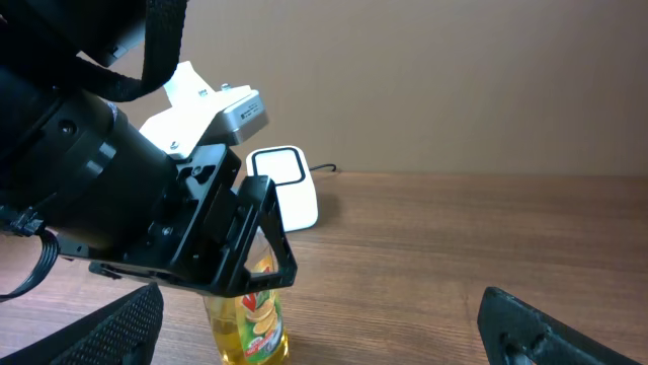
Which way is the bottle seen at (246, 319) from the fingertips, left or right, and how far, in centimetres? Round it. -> Something like 6 cm left.
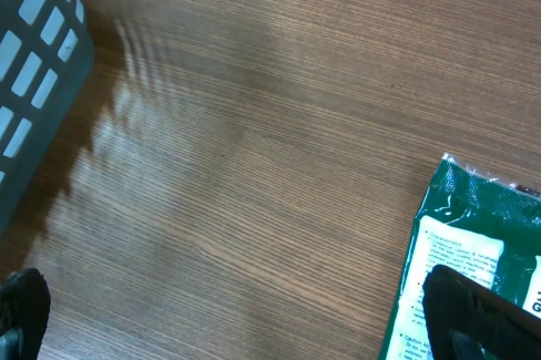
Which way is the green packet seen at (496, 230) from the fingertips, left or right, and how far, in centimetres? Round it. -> Something like 17 cm right.
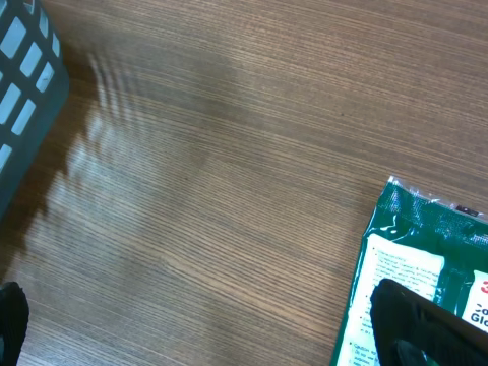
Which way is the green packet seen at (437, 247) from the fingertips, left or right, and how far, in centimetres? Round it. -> Something like 17 cm right.
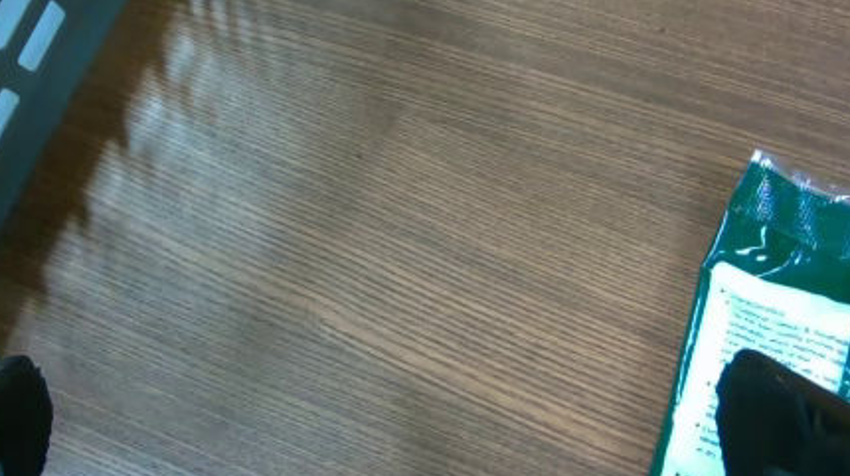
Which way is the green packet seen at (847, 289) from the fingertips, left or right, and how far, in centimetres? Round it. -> Something like 17 cm right.
